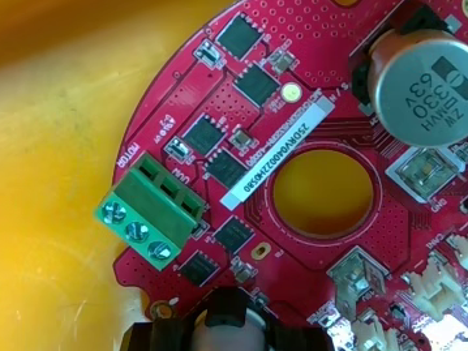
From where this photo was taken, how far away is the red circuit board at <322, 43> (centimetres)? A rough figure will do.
9 centimetres
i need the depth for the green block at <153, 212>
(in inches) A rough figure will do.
4 inches
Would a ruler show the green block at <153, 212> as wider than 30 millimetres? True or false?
false
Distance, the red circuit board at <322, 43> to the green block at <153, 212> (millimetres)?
42 millimetres
